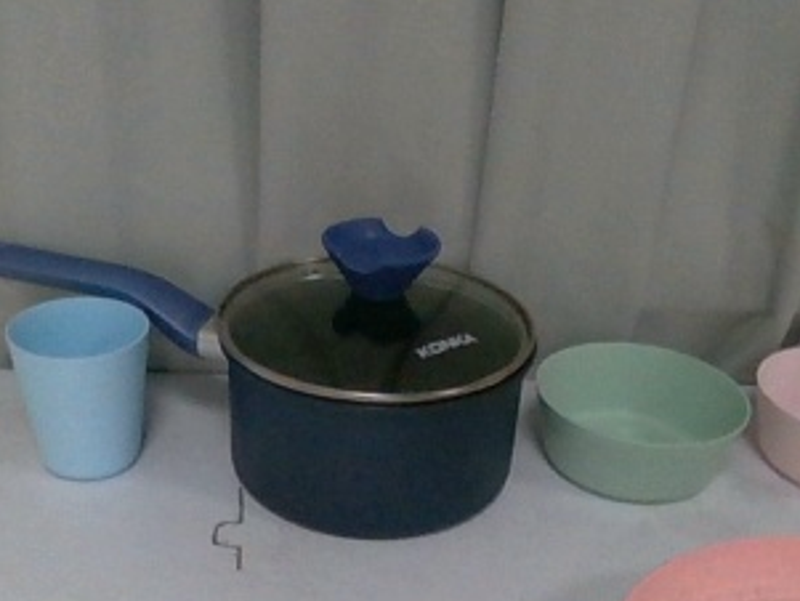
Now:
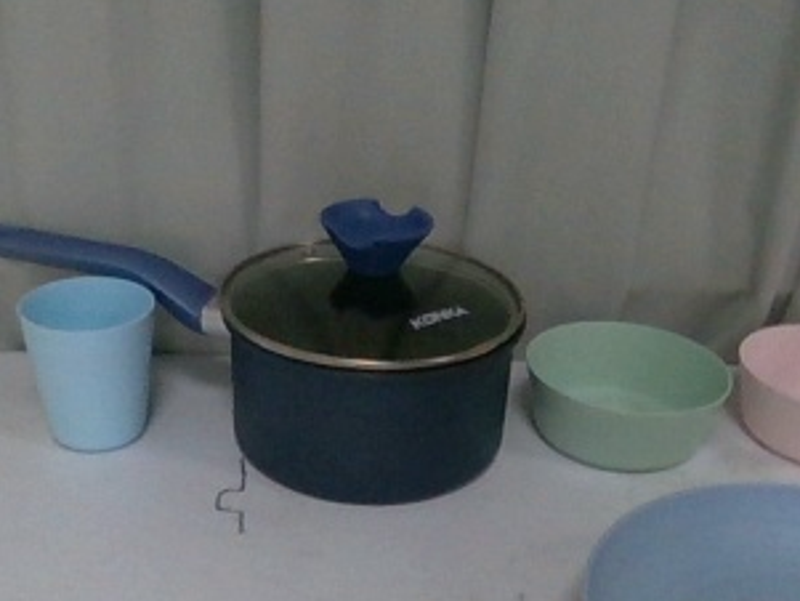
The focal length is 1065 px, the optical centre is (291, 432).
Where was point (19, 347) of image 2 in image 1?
[9, 366]
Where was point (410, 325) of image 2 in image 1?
[416, 354]
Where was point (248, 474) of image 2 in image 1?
[246, 505]
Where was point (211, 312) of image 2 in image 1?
[207, 335]
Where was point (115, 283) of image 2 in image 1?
[108, 304]
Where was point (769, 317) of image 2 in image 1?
[788, 337]
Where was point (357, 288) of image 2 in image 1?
[360, 312]
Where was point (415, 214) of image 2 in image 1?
[422, 234]
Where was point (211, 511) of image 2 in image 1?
[208, 546]
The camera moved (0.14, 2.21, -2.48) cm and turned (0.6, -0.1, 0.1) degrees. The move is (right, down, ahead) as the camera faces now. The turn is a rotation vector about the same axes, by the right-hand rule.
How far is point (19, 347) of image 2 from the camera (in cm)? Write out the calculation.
Same point in image 1: (9, 366)
Lens distortion: small
With the camera's turn undone = (9, 366) rotated by (-0.6, 0.1, -0.1) degrees = (11, 378)
Disparity in y = 378 - 347 = 31 px
Pixels from centre = 378 - 432 = -54 px
Depth = (focal length × move down - pixels from centre × move ahead) / disparity = (1065 × 2.21 - (-54) × (-2.48)) / 31 = (2353.65 - 133.92) / 31 = 2219.73 / 31 = 71.6 cm
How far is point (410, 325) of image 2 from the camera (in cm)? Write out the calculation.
Same point in image 1: (416, 354)
Lens distortion: small
With the camera's turn undone = (416, 354) rotated by (-0.6, 0.1, -0.1) degrees = (418, 365)
Disparity in y = 365 - 325 = 40 px
Pixels from centre = 365 - 432 = -67 px
Depth = (focal length × move down - pixels from centre × move ahead) / disparity = (1065 × 2.21 - (-67) × (-2.48)) / 40 = (2353.65 - 166.16) / 40 = 2187.49 / 40 = 54.7 cm
